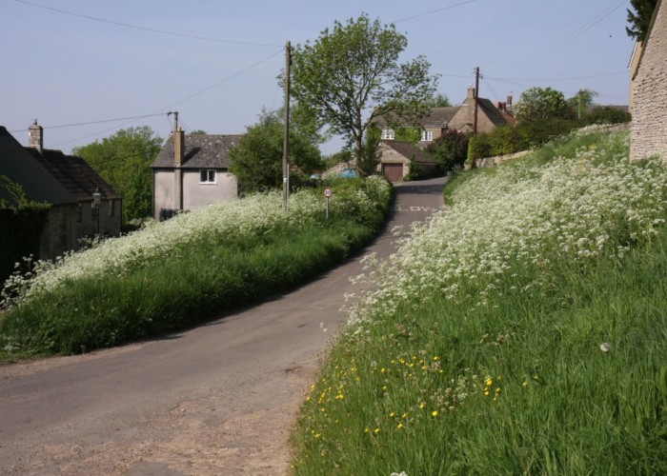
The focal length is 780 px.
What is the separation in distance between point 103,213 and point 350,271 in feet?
110

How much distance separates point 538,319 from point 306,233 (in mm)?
19610

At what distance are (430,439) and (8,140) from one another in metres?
39.2

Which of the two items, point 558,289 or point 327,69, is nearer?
point 558,289

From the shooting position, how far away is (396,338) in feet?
26.1

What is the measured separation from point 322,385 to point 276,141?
29.1 meters

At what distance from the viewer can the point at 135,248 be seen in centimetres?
1989

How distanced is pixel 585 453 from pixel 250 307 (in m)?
14.8

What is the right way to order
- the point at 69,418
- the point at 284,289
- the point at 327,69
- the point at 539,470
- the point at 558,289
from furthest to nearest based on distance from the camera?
the point at 327,69 → the point at 284,289 → the point at 69,418 → the point at 558,289 → the point at 539,470

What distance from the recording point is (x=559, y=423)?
4816 millimetres

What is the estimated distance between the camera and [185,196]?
218ft

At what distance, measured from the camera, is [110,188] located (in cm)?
5631

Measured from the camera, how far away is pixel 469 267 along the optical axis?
9250 millimetres

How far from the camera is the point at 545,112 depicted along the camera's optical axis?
257ft

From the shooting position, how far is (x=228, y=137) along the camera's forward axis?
2640 inches

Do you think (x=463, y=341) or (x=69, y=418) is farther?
(x=69, y=418)

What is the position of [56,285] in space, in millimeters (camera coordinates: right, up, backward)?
(-5818, -991, -16438)

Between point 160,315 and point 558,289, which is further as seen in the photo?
point 160,315

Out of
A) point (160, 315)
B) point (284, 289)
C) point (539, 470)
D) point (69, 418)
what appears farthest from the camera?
point (284, 289)

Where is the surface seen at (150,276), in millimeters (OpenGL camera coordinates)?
(-4005, -843, -17078)

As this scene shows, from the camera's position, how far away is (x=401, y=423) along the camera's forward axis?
5863mm

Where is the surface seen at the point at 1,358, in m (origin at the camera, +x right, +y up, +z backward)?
(-5.89, -2.14, -13.88)

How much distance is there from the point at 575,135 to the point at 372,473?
34504 millimetres
